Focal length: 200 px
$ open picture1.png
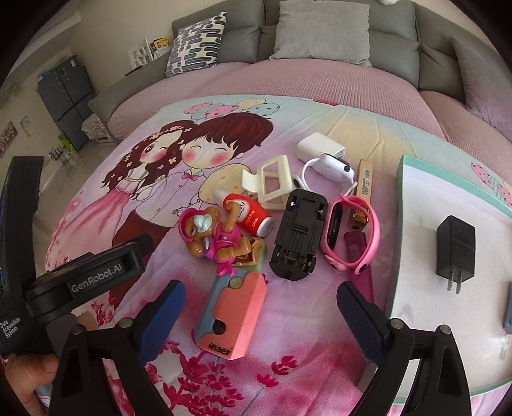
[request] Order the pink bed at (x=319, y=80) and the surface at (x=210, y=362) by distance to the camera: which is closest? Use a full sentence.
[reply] Depth-wise, of the pink bed at (x=319, y=80) and the surface at (x=210, y=362), the nearer is the surface at (x=210, y=362).
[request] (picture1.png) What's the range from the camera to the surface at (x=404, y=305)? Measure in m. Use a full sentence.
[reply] The depth of the surface at (x=404, y=305) is 0.119 m.
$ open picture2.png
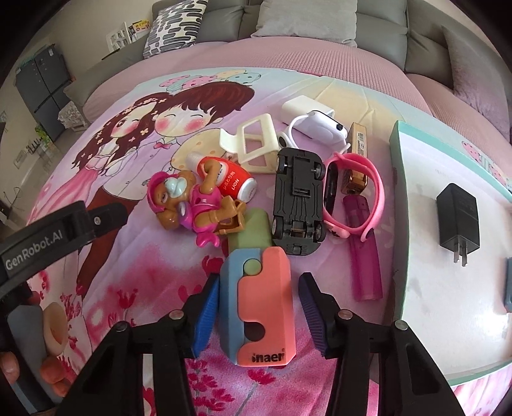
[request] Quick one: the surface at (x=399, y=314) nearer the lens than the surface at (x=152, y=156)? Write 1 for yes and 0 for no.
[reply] 1
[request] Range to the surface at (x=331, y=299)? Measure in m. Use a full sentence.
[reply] In this image, the depth of the surface at (x=331, y=299) is roughly 0.088 m.
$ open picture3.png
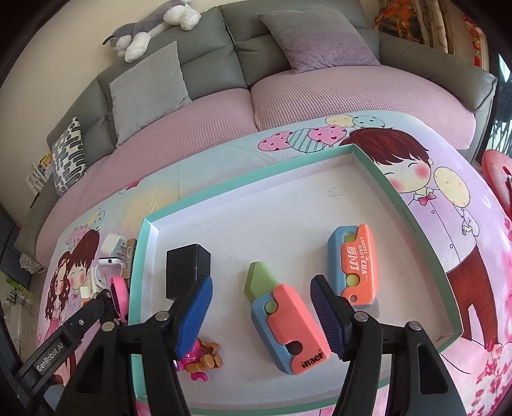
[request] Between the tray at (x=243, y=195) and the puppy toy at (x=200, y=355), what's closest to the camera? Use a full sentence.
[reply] Looking at the tray at (x=243, y=195) and the puppy toy at (x=200, y=355), the camera sits closer to the puppy toy.
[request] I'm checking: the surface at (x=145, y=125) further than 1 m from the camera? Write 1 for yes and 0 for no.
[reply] 0
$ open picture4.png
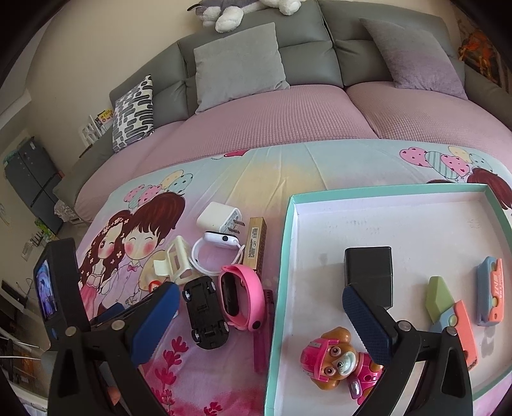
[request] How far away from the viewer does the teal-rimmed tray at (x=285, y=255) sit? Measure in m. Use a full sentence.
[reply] The estimated depth of the teal-rimmed tray at (x=285, y=255) from the camera is 0.173 m.
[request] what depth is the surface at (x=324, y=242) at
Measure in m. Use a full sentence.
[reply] Looking through the camera, the surface at (x=324, y=242) is about 0.195 m away.
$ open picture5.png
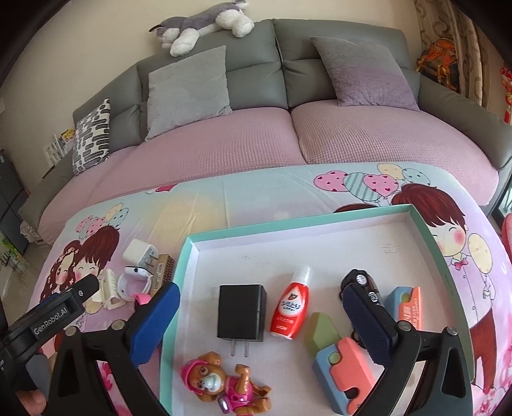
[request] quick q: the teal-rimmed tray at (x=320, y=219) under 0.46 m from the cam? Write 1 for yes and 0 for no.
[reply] 1
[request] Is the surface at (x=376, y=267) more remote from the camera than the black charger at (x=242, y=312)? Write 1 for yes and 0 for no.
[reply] 1
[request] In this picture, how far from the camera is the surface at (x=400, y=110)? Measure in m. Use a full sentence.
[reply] Along the camera's viewing axis, the surface at (x=400, y=110) is 0.518 m out.
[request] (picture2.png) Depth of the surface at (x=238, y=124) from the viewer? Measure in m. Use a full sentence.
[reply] The surface at (x=238, y=124) has a depth from the camera of 0.197 m.
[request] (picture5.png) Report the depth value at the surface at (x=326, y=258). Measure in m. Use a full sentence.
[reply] Measured from the camera, the surface at (x=326, y=258) is 0.209 m away.
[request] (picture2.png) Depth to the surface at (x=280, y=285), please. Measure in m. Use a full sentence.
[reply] The z-distance from the camera to the surface at (x=280, y=285) is 0.102 m.
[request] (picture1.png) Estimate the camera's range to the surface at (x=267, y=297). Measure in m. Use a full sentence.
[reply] The camera depth at the surface at (x=267, y=297) is 0.150 m.
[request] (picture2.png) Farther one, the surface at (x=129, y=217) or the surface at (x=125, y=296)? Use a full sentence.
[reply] Between the surface at (x=129, y=217) and the surface at (x=125, y=296), the greater distance from the camera belongs to the surface at (x=129, y=217).
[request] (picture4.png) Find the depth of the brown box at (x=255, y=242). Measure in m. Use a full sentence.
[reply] From where the picture was taken, the brown box at (x=255, y=242) is about 0.204 m away.
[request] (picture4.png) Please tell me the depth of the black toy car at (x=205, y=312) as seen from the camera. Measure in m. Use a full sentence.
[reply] The camera sees the black toy car at (x=205, y=312) at a depth of 0.168 m.
